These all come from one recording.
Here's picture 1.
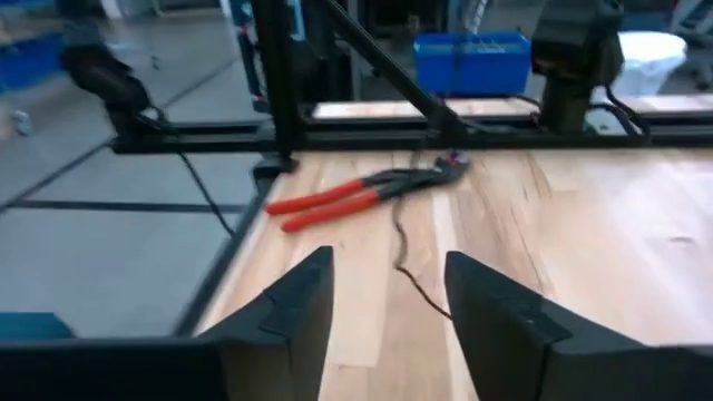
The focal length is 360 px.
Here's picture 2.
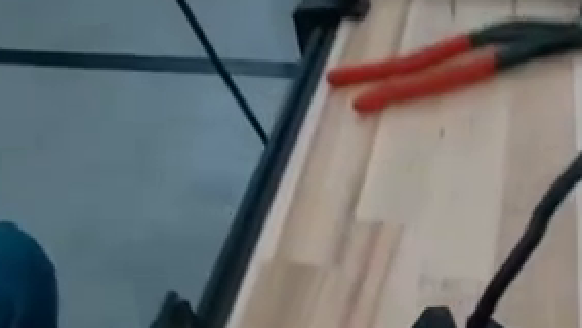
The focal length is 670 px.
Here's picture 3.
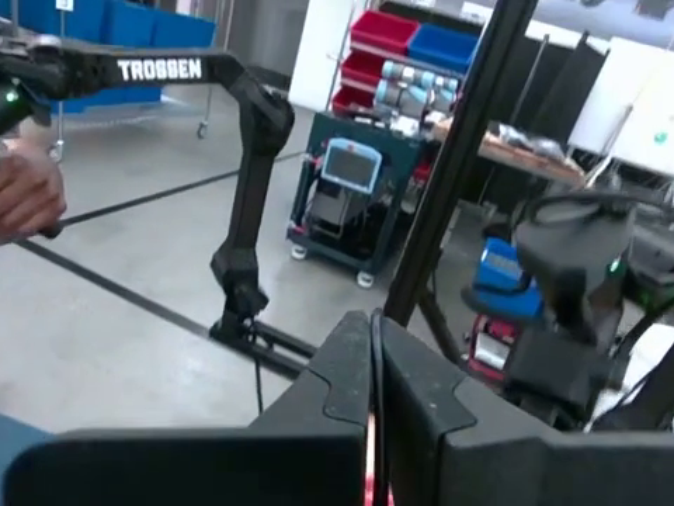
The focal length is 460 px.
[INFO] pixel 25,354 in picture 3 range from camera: 158.2 cm
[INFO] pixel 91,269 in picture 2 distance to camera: 144.6 cm
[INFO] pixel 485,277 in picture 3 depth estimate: 201.5 cm
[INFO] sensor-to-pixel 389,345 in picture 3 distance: 8.7 cm
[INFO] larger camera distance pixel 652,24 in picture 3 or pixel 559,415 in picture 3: Pixel 652,24 in picture 3
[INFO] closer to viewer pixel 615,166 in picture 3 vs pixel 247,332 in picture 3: Pixel 247,332 in picture 3
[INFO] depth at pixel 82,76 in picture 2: 196.9 cm
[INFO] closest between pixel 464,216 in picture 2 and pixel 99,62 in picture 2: Pixel 464,216 in picture 2
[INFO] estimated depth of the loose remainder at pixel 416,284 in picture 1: 29.3 cm
